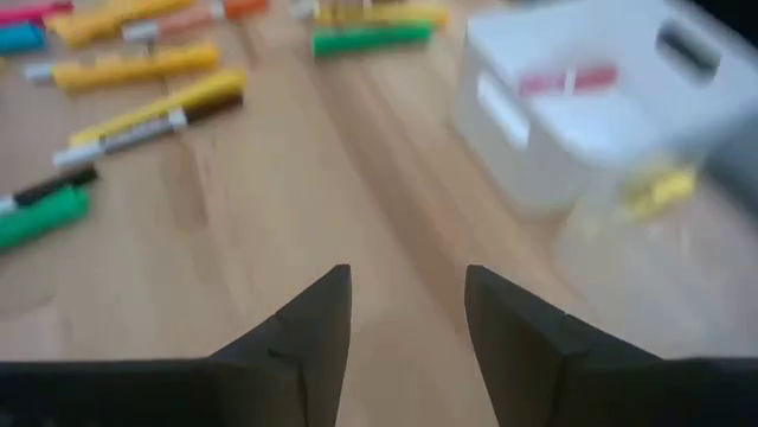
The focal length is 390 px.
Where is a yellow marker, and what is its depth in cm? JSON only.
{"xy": [114, 70], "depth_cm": 30.1}
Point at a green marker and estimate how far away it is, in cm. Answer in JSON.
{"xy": [335, 40], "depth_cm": 34.8}
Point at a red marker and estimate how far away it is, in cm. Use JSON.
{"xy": [596, 77], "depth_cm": 36.3}
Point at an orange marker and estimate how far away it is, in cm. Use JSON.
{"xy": [182, 18], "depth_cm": 35.7}
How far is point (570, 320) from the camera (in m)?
0.07
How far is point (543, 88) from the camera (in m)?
0.35
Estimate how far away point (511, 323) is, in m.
0.08
